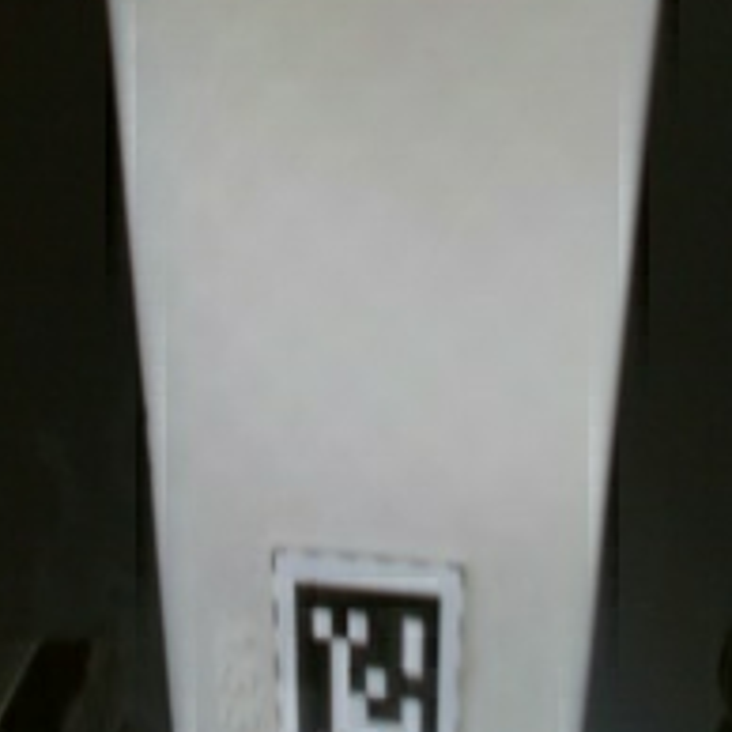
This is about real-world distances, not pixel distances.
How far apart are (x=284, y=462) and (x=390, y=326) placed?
1.7cm

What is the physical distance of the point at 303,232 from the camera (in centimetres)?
7.2

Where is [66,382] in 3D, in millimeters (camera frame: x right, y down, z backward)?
(-122, 4, -248)

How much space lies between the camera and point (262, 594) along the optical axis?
0.261 ft

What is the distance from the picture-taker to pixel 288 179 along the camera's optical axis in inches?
2.80

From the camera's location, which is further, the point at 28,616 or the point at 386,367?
the point at 28,616

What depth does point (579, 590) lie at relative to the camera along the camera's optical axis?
0.080m

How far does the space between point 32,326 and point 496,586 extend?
0.735 ft

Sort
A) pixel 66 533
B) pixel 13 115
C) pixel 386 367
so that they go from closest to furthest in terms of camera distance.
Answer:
pixel 386 367, pixel 13 115, pixel 66 533

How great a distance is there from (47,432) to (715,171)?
28.4cm

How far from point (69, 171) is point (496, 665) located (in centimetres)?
21.1

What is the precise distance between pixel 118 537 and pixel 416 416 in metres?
0.221

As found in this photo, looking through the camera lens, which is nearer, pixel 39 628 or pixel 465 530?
pixel 465 530

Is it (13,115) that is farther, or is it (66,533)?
(66,533)

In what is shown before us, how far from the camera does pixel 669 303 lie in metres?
0.256

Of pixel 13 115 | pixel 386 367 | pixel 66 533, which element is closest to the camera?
pixel 386 367

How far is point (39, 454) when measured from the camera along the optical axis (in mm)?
253

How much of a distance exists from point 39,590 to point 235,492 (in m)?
0.230

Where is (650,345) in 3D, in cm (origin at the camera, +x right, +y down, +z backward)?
(12.5, -0.5, -25.9)

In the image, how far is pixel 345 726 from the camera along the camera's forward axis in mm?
83

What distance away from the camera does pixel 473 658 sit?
0.264ft

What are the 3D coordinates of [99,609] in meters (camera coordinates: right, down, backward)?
(-0.117, 0.060, -0.268)

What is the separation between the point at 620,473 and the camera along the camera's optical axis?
0.884 feet
